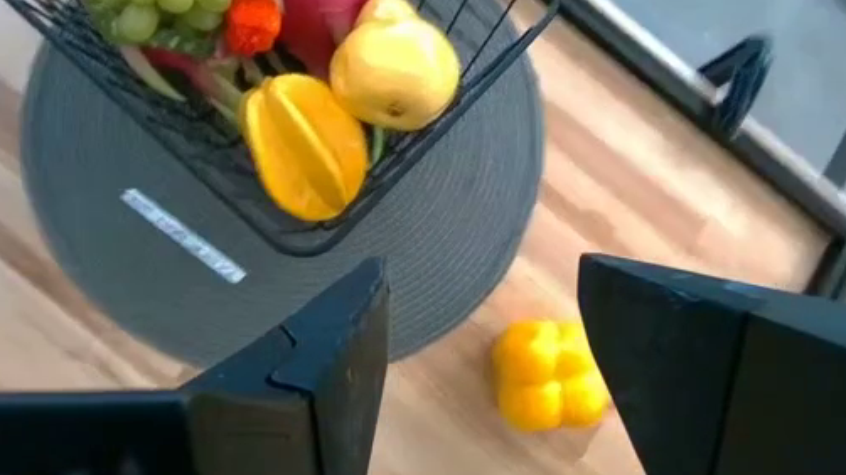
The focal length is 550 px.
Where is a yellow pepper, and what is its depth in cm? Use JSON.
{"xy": [548, 378], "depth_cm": 34.2}
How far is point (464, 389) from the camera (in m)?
0.389
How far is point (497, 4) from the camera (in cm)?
46.1
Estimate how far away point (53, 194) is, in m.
0.367
